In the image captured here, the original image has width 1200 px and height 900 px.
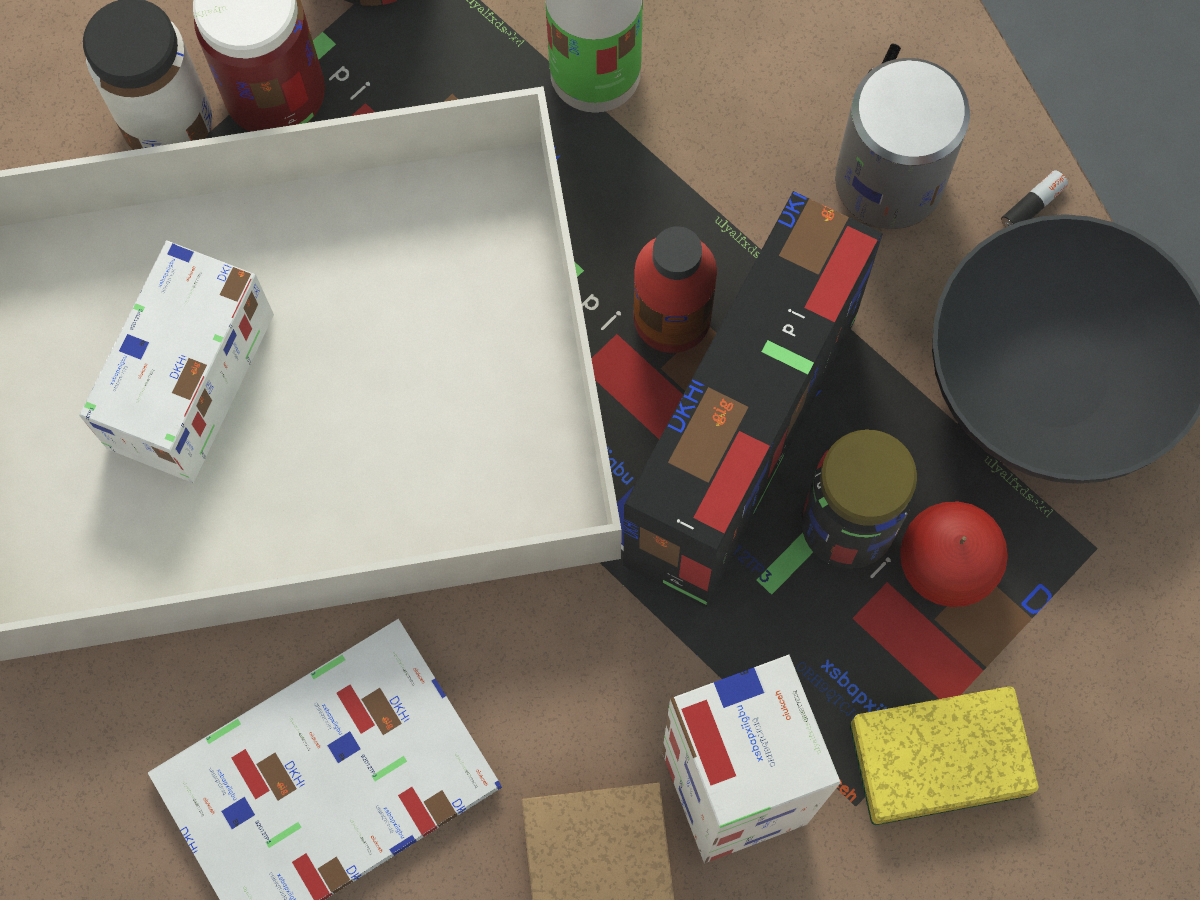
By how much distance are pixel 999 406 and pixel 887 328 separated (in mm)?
90

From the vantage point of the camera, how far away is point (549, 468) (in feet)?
4.35

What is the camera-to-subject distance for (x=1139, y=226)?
215.4 cm

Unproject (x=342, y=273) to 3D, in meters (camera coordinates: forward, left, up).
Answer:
(1.366, 0.172, 0.118)

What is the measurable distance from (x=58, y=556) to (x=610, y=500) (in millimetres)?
361

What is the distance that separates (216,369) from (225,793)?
0.26 m

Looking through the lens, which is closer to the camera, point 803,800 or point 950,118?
point 803,800

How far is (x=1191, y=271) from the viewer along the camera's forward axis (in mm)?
2139

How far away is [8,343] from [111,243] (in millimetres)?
95

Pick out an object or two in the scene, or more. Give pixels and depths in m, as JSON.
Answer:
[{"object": "sponge", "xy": [943, 755], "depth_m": 1.246}, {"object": "book", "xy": [326, 776], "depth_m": 1.260}]

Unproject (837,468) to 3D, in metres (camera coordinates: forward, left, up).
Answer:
(1.204, -0.140, -0.011)

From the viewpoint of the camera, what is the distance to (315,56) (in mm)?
1358

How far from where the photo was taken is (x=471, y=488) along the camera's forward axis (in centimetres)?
132.3

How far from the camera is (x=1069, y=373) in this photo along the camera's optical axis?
1.34 metres

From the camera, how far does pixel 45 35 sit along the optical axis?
55.98 inches

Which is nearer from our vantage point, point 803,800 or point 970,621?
point 803,800

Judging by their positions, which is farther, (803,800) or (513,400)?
(513,400)

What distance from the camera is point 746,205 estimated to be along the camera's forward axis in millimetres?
1382
